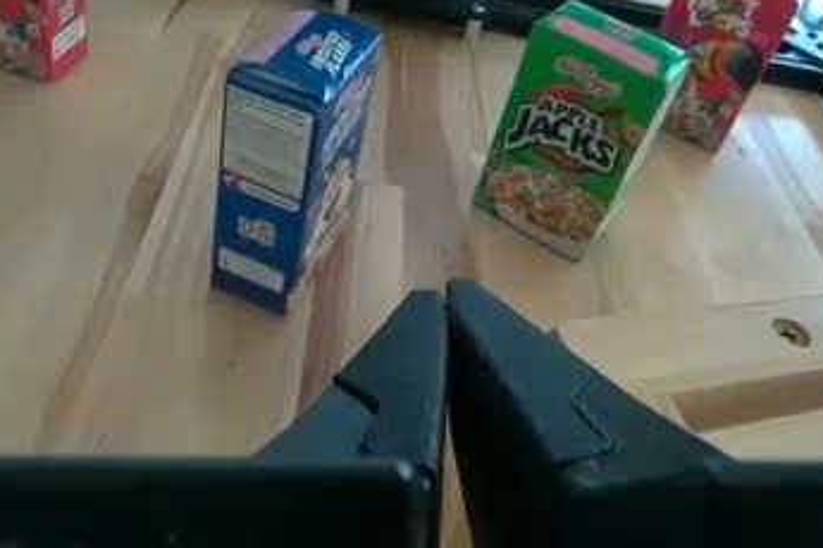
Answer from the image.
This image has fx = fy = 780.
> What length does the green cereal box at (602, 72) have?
12.7 cm
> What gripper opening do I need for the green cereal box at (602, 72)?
7.4 cm
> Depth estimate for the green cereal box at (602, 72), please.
37.5 cm
